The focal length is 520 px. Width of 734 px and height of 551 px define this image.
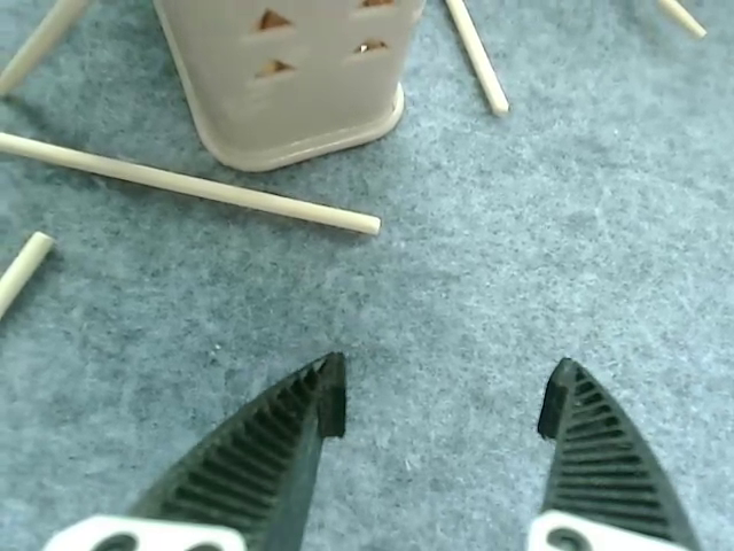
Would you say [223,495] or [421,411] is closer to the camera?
[223,495]

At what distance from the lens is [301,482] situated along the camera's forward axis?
0.097 m

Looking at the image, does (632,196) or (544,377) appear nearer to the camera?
(544,377)

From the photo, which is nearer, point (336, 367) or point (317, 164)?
point (336, 367)

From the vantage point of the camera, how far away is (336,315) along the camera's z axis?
0.166m

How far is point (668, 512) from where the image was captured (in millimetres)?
81

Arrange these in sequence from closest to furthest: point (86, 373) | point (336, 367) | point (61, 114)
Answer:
point (336, 367) < point (86, 373) < point (61, 114)

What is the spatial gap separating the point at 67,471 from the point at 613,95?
22.6 centimetres

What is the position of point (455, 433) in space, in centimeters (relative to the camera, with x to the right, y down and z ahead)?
(2.3, 4.9, 16.1)

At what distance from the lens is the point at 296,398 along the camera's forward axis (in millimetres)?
112

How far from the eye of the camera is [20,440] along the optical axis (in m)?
0.142

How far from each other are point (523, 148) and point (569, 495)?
0.137 m

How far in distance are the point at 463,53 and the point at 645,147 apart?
0.259ft

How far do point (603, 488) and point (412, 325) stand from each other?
0.088m

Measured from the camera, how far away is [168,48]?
0.182m

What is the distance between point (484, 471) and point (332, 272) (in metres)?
0.078

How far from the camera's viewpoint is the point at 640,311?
0.597 feet

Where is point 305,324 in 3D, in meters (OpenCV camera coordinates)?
(-0.024, 0.016, 0.163)

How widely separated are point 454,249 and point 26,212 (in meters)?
0.136

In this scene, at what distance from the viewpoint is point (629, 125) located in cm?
20.3

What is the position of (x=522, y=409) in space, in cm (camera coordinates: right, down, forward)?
(4.5, 4.3, 16.6)

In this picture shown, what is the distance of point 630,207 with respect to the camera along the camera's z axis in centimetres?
19.3

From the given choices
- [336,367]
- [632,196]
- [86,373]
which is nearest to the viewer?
[336,367]
